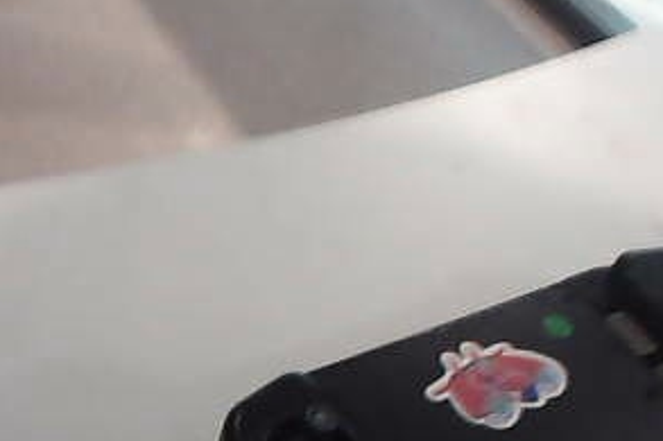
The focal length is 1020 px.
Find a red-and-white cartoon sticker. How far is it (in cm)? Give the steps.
Position in the image: (494, 383)
Edge pixels: (444, 368), (545, 401)
Size in pixels = √((545 − 444)² + (401 − 368)²) = 106 px
Actual size ≈ 3.5 cm
Distance from the camera = focal length × actual size / size in pixels = 1020 × 3.5 / 106 = 33.7 cm
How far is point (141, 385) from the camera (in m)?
0.338
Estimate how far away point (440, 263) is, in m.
0.406
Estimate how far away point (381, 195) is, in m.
0.425
